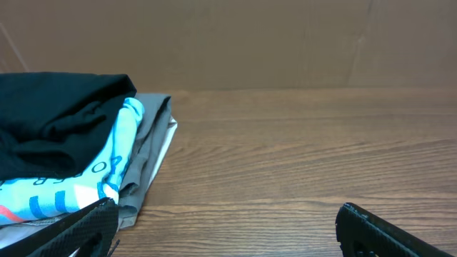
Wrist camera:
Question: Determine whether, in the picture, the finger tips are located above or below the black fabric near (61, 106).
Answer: below

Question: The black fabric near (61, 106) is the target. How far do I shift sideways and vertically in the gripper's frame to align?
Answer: left 0.198 metres, then down 0.023 metres

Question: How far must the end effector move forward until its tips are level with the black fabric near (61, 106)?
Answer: 0.183 metres

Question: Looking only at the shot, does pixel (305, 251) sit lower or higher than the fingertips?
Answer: lower

